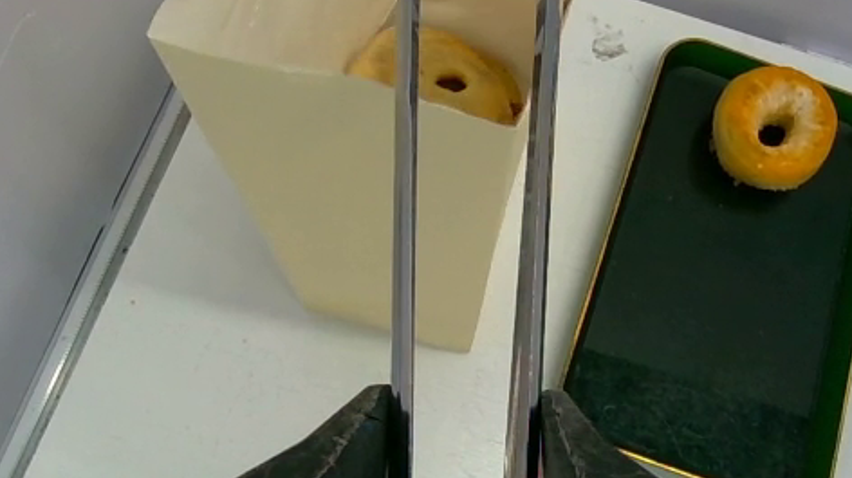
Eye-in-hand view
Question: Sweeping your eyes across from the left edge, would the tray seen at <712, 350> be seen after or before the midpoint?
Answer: after

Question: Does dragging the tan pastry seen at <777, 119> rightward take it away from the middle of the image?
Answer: yes

